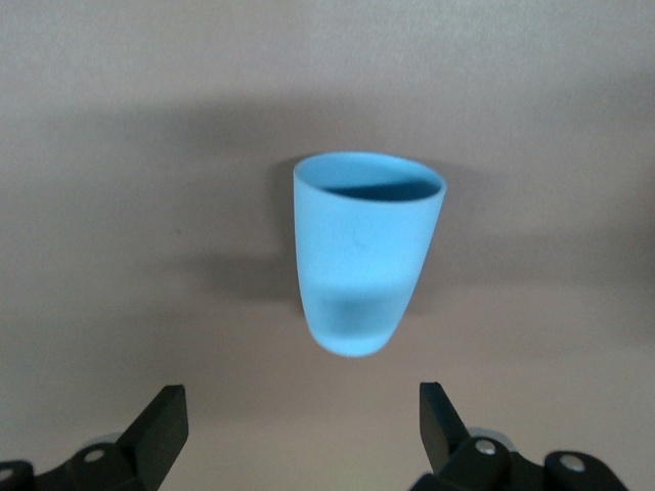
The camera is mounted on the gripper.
Work out how far the spot at (411, 184) is from the camera's viewpoint. Give it in millimeters.
Answer:
248 mm
Is the distance from the camera to the spot at (418, 20) greater than the distance to the spot at (306, 155)? (yes/no)
Answer:
no
Next, the distance between the spot at (411, 184) and the spot at (306, 155). Give it in millimeters.
Answer:
69 mm
Is the spot at (552, 215) located more distant from the camera compared to the spot at (507, 34)? (yes/no)
Answer:
yes
How far does the spot at (552, 215) sit from the spot at (418, 20)? Give it in millimeters.
Answer:
147 mm
